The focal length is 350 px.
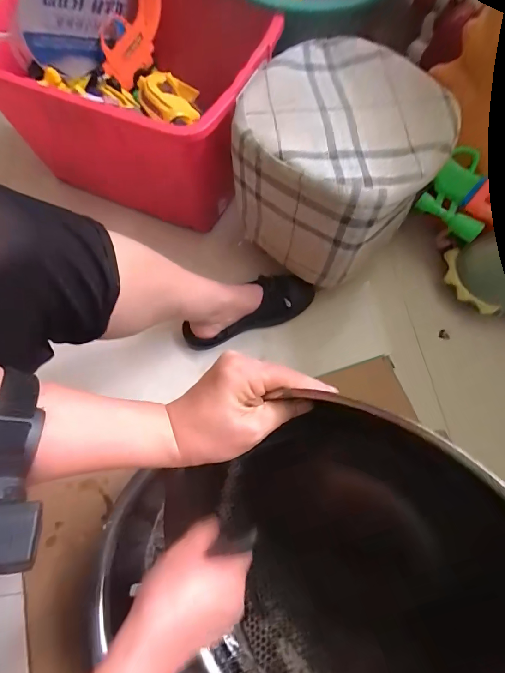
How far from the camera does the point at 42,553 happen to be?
502mm

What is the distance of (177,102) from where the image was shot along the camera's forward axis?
52.0 cm

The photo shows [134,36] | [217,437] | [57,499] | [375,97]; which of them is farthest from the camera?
[134,36]

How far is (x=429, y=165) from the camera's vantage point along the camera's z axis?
0.433 m

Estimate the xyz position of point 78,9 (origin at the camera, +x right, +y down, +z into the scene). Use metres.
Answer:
(-0.276, -0.518, 0.548)

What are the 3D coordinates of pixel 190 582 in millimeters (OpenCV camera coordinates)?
(-49, 195, 273)

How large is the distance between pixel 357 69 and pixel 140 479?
2.054 ft

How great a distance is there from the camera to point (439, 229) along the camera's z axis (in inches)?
26.31

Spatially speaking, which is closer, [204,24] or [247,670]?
[247,670]

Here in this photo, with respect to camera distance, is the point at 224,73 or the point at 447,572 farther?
the point at 224,73

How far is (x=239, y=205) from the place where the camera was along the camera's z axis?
0.589 m

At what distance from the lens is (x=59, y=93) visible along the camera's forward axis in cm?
49.5

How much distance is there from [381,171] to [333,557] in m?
0.452

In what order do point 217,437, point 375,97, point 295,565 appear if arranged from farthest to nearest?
1. point 375,97
2. point 295,565
3. point 217,437

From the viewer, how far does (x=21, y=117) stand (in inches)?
23.32

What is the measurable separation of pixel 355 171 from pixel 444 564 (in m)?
0.428

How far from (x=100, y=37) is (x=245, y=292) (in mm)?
524

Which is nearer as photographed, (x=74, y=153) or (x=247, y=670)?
(x=247, y=670)

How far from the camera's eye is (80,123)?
1.729ft

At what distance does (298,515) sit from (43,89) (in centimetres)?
66.7

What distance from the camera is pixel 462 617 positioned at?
1.002 feet

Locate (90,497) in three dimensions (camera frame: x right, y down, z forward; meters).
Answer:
(-0.250, 0.249, 0.533)

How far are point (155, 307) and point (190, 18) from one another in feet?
1.613
